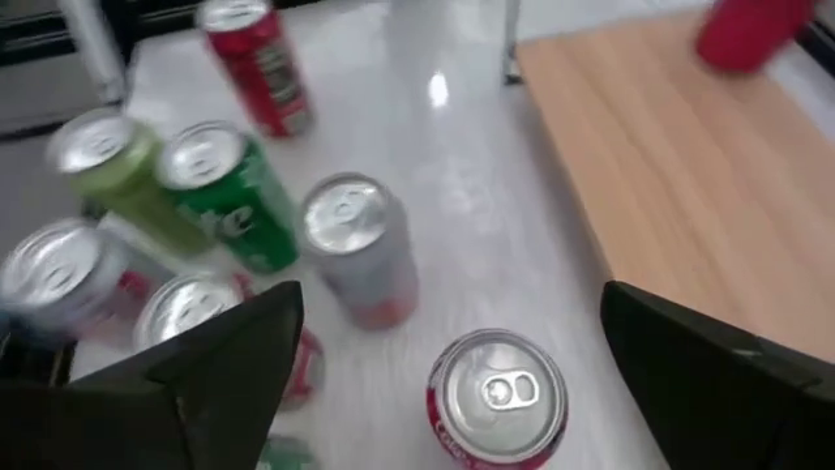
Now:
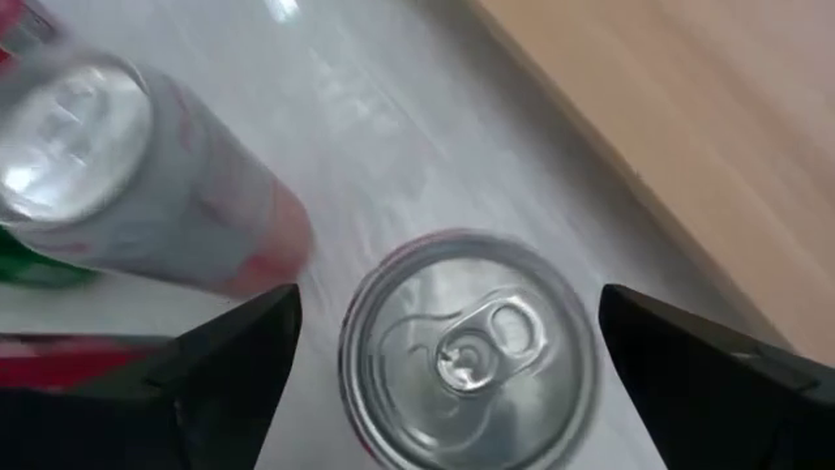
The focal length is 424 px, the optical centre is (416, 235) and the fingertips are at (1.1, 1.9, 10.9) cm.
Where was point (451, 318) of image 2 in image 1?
[497, 371]
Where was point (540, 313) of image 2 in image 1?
[540, 385]
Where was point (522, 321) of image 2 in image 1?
[530, 386]
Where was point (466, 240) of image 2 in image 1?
[518, 338]
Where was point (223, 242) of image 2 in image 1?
[379, 286]
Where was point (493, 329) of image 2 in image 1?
[515, 385]
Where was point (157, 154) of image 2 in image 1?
[385, 237]
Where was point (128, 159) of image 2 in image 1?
[374, 234]
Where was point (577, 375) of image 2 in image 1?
[549, 420]
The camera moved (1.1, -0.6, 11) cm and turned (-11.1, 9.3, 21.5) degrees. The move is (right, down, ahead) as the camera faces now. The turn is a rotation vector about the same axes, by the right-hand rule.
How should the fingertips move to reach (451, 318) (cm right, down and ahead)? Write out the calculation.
Same point in image 1: (497, 371)
Lens distortion: small
Without the rotation = (497, 371) rotated by (11.1, -9.3, -21.5) degrees = (454, 260)
Parallax in y = 260 - 318 = -58 px
Pixels from centre = 260 - 235 = 25 px
Depth = (focal length * move down - pixels from centre * move ahead) / parallax = (424 * (-0.6) - 25 * 11) / (-58) = (-254.4 - 275) / (-58) = -529.4 / (-58) = 9.1 cm
Right of the camera = (x - centre x) * depth / focal length = (451 - 416) * 9.1 / 424 = 0.8 cm
Down from the camera = (y - centre y) * depth / focal length = (318 - 235) * 9.1 / 424 = 1.8 cm
From the fingertips = (right, down, depth) - fingertips = (0.8, 1.8, 9.1) - (1.1, 1.9, 10.9) = (-0.3, -0.1, -1.8) cm
Would the fingertips close on that exact spot? yes
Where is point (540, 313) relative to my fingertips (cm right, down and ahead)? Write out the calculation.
Same point in image 1: (540, 385)
Lens distortion: small
Without the rotation = (540, 385) rotated by (11.1, -9.3, -21.5) degrees = (494, 257)
Parallax in y = 257 - 313 = -56 px
Pixels from centre = 257 - 235 = 22 px
Depth = (focal length * move down - pixels from centre * move ahead) / parallax = (424 * (-0.6) - 22 * 11) / (-56) = (-254.4 - 242) / (-56) = -496.4 / (-56) = 8.9 cm
Right of the camera = (x - centre x) * depth / focal length = (540 - 416) * 8.9 / 424 = 2.6 cm
Down from the camera = (y - centre y) * depth / focal length = (313 - 235) * 8.9 / 424 = 1.6 cm
From the fingertips = (right, down, depth) - fingertips = (2.6, 1.6, 8.9) - (1.1, 1.9, 10.9) = (1.5, -0.3, -2.0) cm
Would the fingertips close on that exact spot? yes
